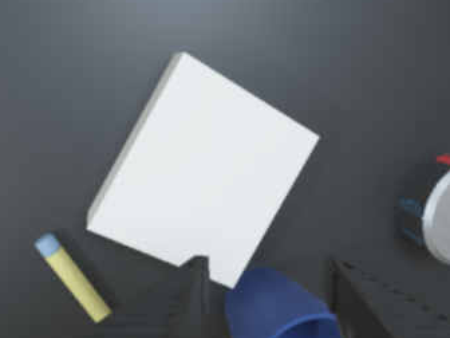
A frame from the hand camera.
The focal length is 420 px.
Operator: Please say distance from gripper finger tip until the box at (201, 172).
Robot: Approximately 10.4 cm.
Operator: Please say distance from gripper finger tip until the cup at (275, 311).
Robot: Approximately 10.0 cm.
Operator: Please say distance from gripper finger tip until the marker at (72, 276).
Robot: Approximately 15.5 cm.
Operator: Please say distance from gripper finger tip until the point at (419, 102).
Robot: Approximately 23.2 cm.
